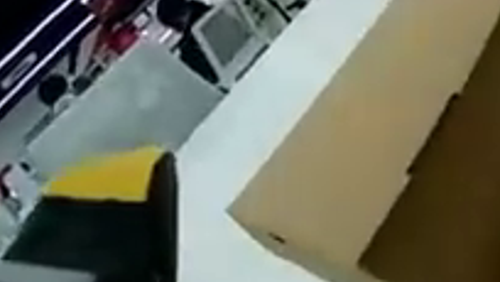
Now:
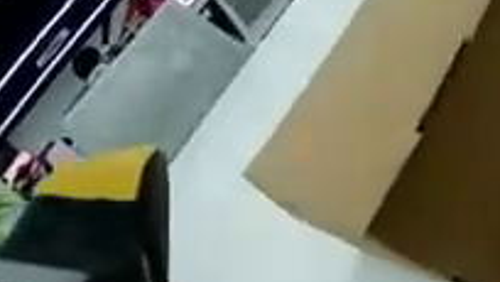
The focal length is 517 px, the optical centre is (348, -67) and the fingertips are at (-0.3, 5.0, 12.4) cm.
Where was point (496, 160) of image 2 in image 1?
[476, 203]
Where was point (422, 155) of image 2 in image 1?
[411, 196]
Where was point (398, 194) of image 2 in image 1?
[388, 231]
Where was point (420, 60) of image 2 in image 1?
[410, 107]
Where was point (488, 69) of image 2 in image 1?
[469, 125]
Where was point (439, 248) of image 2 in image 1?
[421, 279]
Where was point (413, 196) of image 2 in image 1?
[406, 226]
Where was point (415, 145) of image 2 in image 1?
[404, 187]
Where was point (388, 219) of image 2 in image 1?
[378, 251]
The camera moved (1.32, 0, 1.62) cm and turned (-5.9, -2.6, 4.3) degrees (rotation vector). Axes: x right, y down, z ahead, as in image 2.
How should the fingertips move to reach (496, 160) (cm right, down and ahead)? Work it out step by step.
In image 1: (476, 203)
Lens distortion: too large to triangulate
Depth ≈ 17.7 cm
Right of the camera ≈ 5.6 cm
Down from the camera ≈ 8.6 cm
Offset = (right, down, depth) - fingertips = (5.6, 8.6, 17.7) - (-0.3, 5.0, 12.4) = (5.9, 3.6, 5.3) cm
Is that point where the fingertips would close? no
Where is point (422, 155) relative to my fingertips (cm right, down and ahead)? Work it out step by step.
In image 1: (411, 196)
Lens distortion: too large to triangulate
Depth ≈ 16.4 cm
Right of the camera ≈ 2.5 cm
Down from the camera ≈ 7.6 cm
Offset = (right, down, depth) - fingertips = (2.5, 7.6, 16.4) - (-0.3, 5.0, 12.4) = (2.8, 2.6, 4.0) cm
Is that point where the fingertips would close? no
